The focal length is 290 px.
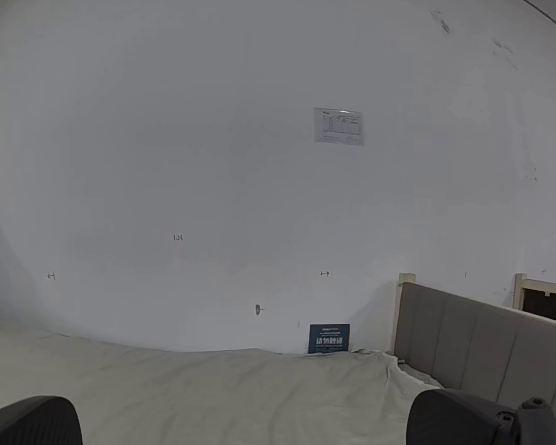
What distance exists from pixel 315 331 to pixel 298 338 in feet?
0.259

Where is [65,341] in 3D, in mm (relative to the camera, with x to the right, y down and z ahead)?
(-867, 476, 922)

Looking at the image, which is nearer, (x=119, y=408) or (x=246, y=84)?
(x=119, y=408)

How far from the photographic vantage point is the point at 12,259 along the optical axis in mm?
1060

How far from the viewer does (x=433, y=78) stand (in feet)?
4.310

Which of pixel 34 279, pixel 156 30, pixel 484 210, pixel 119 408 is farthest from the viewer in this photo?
pixel 484 210

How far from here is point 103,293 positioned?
109.6 centimetres

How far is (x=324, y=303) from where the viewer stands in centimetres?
118.1

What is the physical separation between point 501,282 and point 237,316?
138.3 cm

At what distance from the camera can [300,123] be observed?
4.025 ft

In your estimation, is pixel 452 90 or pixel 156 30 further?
pixel 452 90

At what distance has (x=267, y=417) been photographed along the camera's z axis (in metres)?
0.623

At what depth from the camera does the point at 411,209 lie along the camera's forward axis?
124.7 centimetres

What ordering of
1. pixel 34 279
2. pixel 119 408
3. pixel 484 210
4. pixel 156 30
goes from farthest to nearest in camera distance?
pixel 484 210 > pixel 156 30 > pixel 34 279 > pixel 119 408

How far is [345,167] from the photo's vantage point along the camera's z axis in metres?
1.231

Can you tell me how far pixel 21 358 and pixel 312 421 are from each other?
3.212 feet

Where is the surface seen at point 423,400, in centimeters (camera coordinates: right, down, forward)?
(5.0, 5.7, 7.8)

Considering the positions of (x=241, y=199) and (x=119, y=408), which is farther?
(x=241, y=199)

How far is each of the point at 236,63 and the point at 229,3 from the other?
41.0 cm

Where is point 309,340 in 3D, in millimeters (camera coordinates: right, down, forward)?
(137, 488, 1163)

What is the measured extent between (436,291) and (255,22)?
1403mm

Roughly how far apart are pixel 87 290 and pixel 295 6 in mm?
1703

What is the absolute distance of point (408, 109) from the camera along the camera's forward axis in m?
1.284
